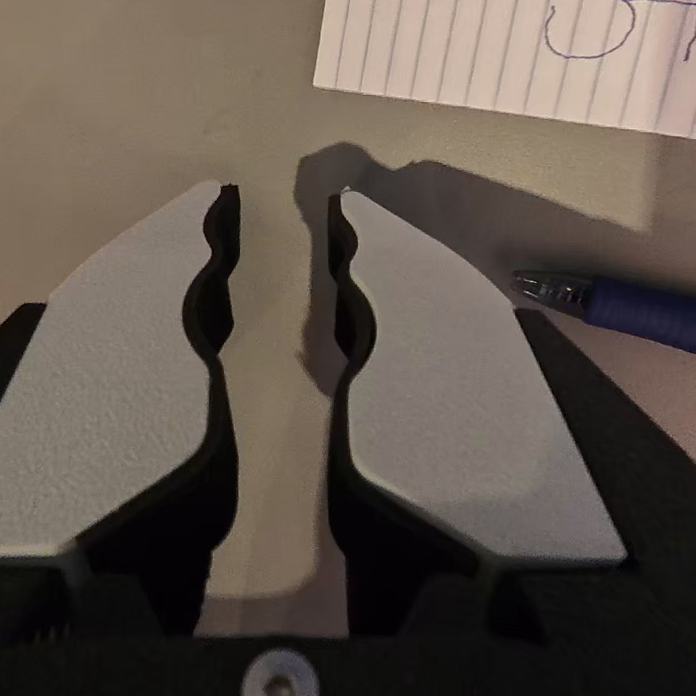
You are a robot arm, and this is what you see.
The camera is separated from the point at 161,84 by 17.1 cm.
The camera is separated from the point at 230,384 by 19.1 cm.
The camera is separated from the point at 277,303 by 17.9 cm.
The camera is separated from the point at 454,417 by 8.0 cm.
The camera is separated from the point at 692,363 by 14.8 cm.
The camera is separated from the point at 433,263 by 10.4 cm.
